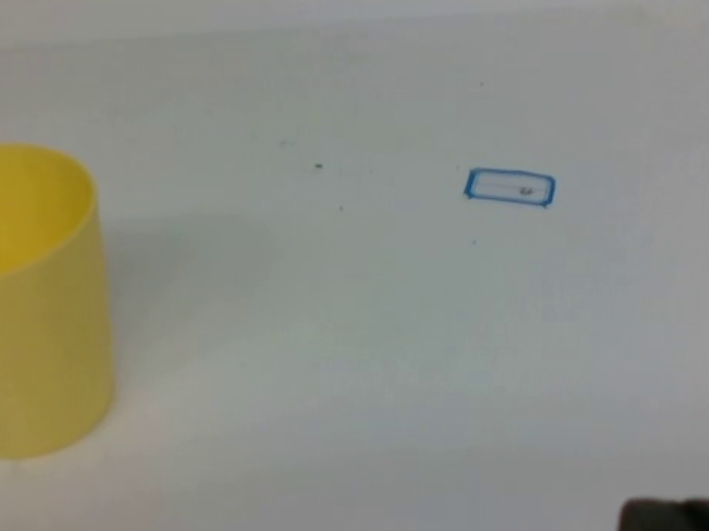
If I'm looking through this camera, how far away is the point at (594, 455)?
In this image, the depth of the point at (594, 455) is roughly 31.5 centimeters.

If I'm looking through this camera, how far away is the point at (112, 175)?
In this image, the depth of the point at (112, 175) is roughly 45.0 centimeters.

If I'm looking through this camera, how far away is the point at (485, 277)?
In this image, the depth of the point at (485, 277) is roughly 38.6 centimeters.

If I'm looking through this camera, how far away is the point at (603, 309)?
In this image, the depth of the point at (603, 309) is roughly 37.0 centimeters.

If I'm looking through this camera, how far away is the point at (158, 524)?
In this image, the depth of the point at (158, 524) is roughly 29.6 centimeters.

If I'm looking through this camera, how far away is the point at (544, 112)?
In this image, the depth of the point at (544, 112) is roughly 48.3 centimeters.

